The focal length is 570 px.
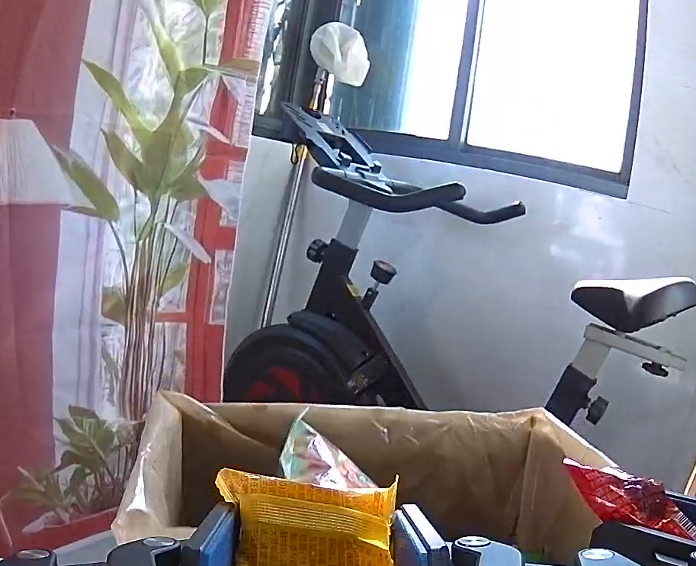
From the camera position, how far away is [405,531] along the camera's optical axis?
0.12m

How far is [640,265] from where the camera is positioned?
1133 millimetres

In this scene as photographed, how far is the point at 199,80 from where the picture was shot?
2.987ft

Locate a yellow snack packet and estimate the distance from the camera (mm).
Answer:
(315, 544), 124 mm

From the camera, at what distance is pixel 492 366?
1.33m

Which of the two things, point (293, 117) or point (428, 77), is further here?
point (428, 77)

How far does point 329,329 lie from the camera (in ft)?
4.15

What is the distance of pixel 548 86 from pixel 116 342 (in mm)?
1218

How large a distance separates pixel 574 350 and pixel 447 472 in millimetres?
914

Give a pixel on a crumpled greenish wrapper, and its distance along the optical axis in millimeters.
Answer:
[315,449], 356 millimeters

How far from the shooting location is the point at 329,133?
1253 millimetres

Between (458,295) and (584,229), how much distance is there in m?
0.35

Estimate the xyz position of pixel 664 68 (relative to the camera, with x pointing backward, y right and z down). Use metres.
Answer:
(-1.095, 0.717, -0.519)

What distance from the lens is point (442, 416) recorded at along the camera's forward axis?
410mm

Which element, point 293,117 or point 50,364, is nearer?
point 50,364

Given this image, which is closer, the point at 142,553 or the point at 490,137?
the point at 142,553

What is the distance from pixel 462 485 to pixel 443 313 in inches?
39.96

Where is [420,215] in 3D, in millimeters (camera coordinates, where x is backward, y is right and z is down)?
(-1440, 183, -174)

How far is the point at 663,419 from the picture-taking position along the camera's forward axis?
1.09m

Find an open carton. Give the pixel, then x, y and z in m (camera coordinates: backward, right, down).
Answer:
[445,445], at (-0.405, 0.073, 0.118)
